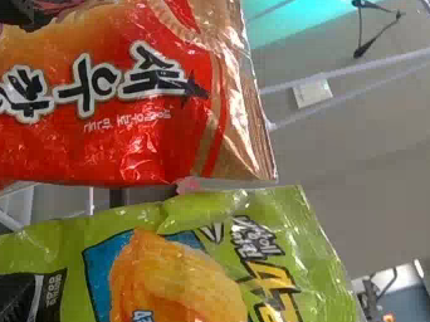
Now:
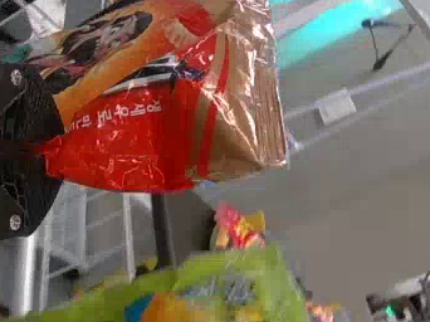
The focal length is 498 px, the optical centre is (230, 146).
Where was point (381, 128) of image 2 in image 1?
[357, 117]
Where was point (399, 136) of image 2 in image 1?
[375, 127]
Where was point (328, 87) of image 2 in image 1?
[307, 71]
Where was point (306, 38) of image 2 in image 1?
[288, 17]
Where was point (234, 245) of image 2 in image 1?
hidden
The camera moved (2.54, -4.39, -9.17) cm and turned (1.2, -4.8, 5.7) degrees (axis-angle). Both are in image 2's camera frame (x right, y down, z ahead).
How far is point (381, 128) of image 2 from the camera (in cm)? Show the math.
Match in image 1: (357, 117)
Lens distortion: small
Without the rotation = (357, 117) rotated by (-1.2, 4.8, -5.7) degrees = (399, 112)
Parallax in x = 399 - 381 = 18 px
Pixels from centre = 399 - 230 = 169 px
Depth = (focal length × move right - pixels from centre × move ahead) / parallax = (498 × 2.54 - 169 × (-9.17)) / 18 = (1264.92 - (-1549.73)) / 18 = 2814.65 / 18 = 156.4 cm
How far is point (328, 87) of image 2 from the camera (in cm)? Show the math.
Match in image 1: (307, 71)
Lens distortion: small
Without the rotation = (307, 71) rotated by (-1.2, 4.8, -5.7) degrees = (343, 71)
Parallax in y = 71 - 87 = -16 px
Pixels from centre = 71 - 146 = -75 px
Depth = (focal length × move down - pixels from centre × move ahead) / parallax = (498 × (-4.39) - (-75) × (-9.17)) / (-16) = (-2186.22 - 687.75) / (-16) = -2873.97 / (-16) = 179.6 cm
